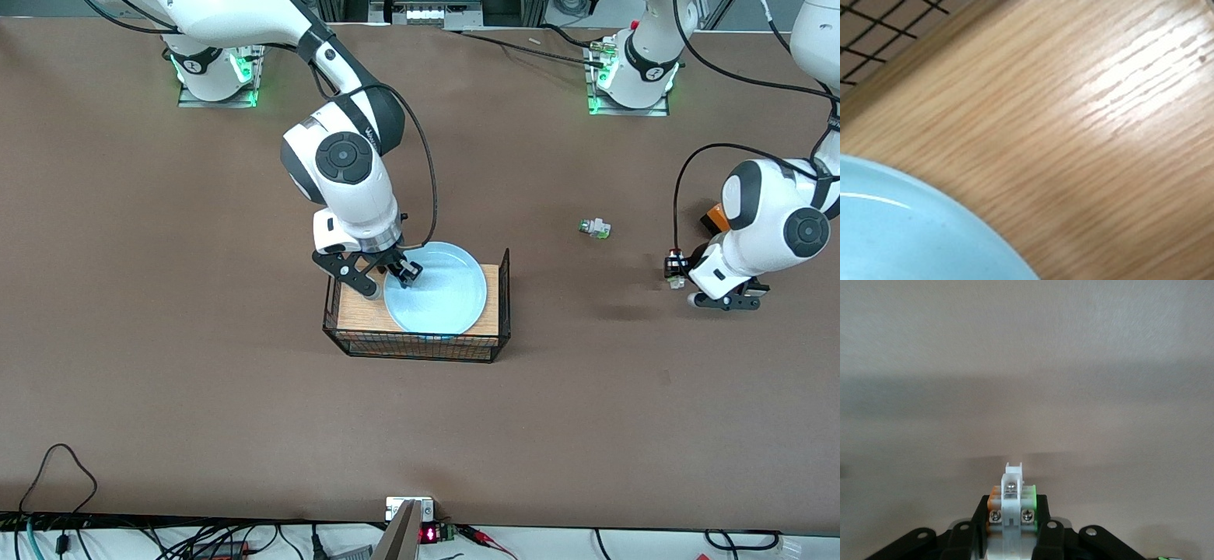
camera-to-pixel (862,279) distance - 163 millimetres
viewer distance to pixel (855,270) - 164 millimetres
dist pixel (862,279) to pixel (1032,96) - 81 millimetres
pixel (935,139) distance to camera - 164 millimetres
depth reading for pixel (1032,96) - 155 millimetres
